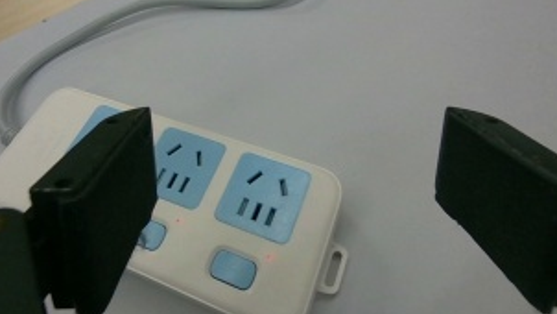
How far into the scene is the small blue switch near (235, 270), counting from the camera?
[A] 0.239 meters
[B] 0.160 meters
[B] 0.160 meters
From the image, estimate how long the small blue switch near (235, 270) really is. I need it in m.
0.017 meters
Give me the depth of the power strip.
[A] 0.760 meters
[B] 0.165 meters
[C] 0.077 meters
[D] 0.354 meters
[B] 0.165 meters
